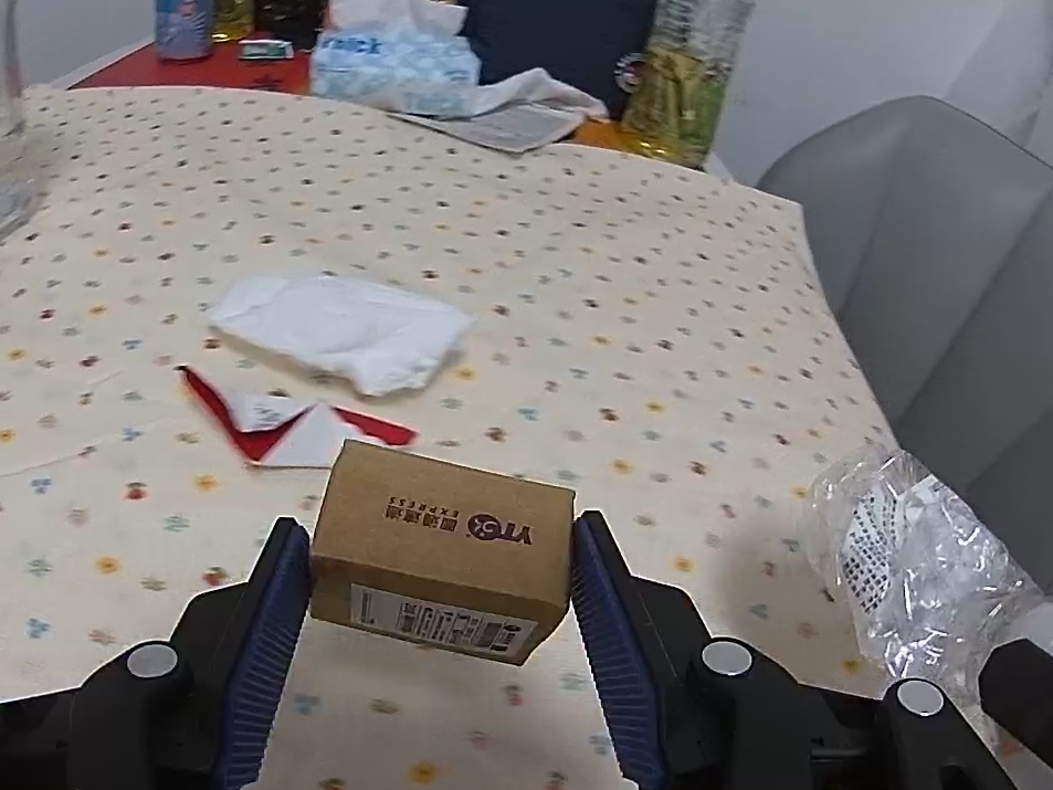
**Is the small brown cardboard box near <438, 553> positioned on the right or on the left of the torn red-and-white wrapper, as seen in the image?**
right

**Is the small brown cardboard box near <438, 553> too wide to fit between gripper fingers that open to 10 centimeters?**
nope

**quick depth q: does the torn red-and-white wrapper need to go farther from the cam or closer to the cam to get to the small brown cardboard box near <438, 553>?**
closer

